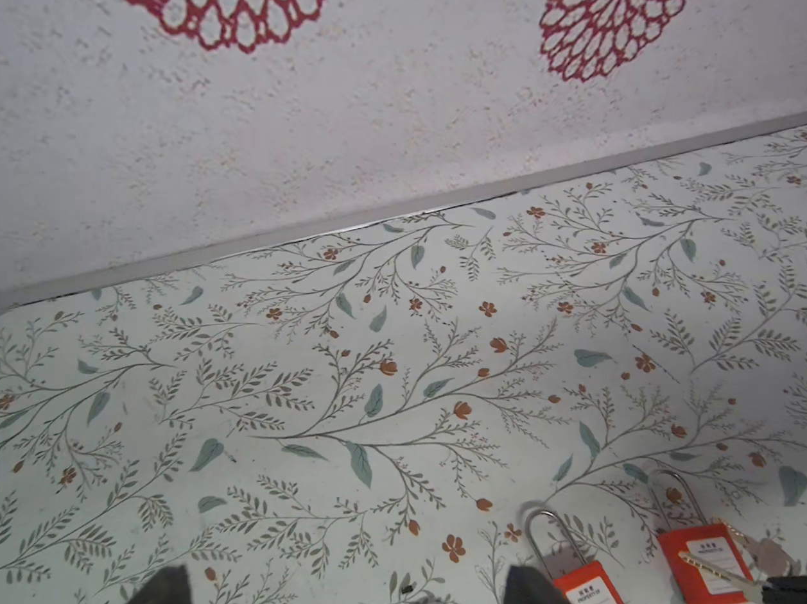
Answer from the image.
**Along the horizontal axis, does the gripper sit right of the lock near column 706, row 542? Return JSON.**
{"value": false}

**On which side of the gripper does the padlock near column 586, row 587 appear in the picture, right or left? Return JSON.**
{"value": "right"}

